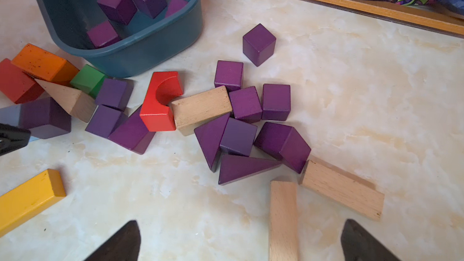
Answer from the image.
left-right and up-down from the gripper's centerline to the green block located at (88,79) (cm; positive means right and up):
(-18.0, +1.3)
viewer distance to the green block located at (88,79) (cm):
24.6
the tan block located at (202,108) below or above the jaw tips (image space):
above
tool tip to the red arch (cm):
13.9
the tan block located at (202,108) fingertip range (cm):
13.9
